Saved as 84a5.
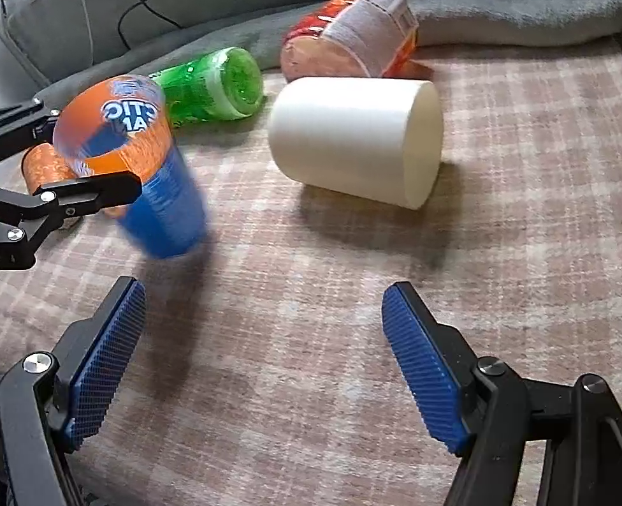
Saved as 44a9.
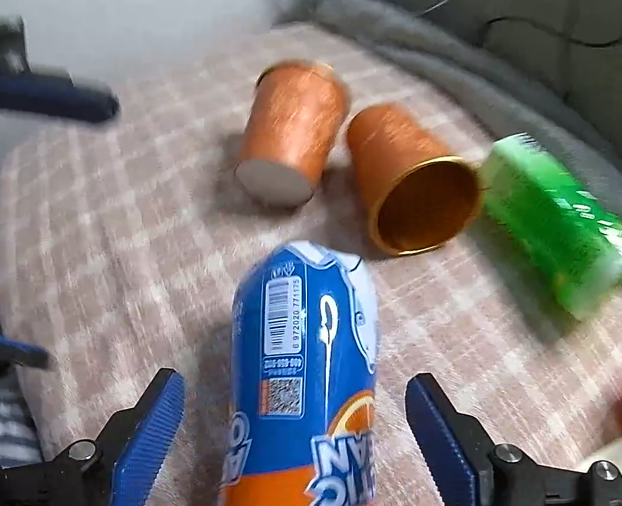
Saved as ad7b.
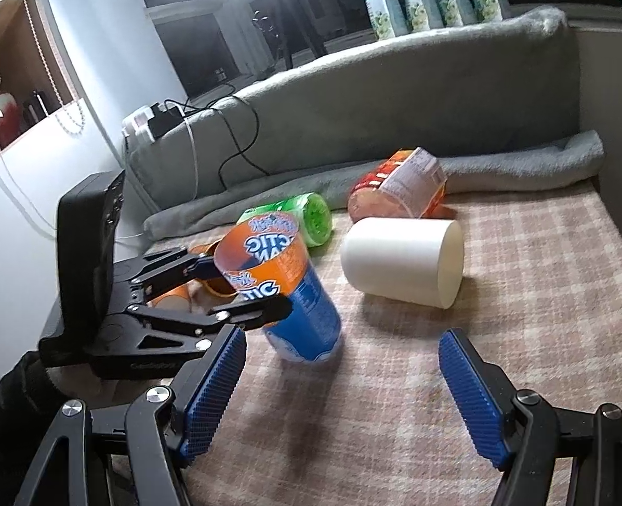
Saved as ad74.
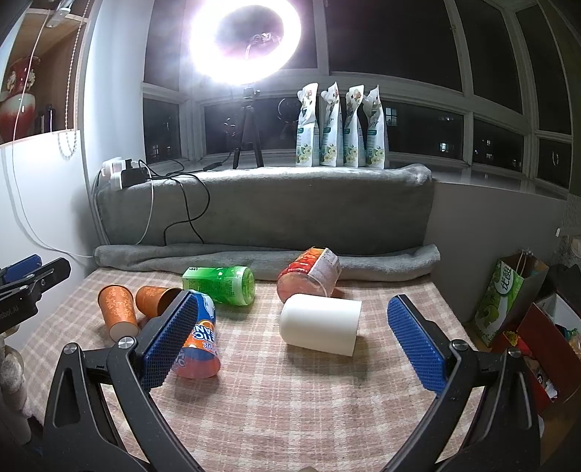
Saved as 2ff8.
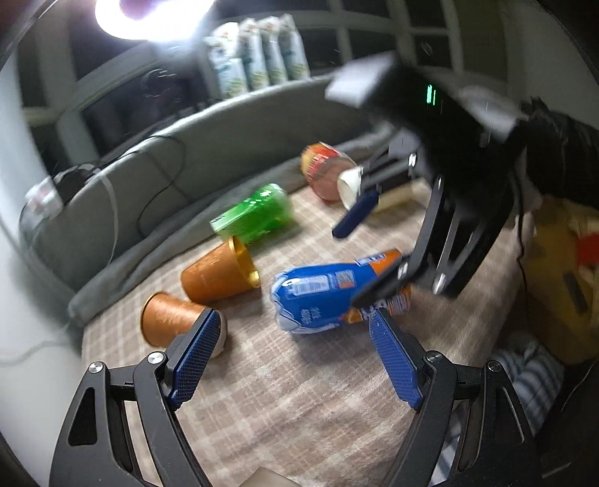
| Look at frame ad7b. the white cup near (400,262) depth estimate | 24.2 cm |
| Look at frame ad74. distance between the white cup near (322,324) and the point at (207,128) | 123.4 cm |
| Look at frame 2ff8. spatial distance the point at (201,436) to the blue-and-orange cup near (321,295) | 19.2 cm |
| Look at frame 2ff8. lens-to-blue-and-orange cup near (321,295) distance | 19.1 cm |
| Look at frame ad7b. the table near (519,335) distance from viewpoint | 20.6 cm |
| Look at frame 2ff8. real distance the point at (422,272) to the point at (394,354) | 5.6 cm |
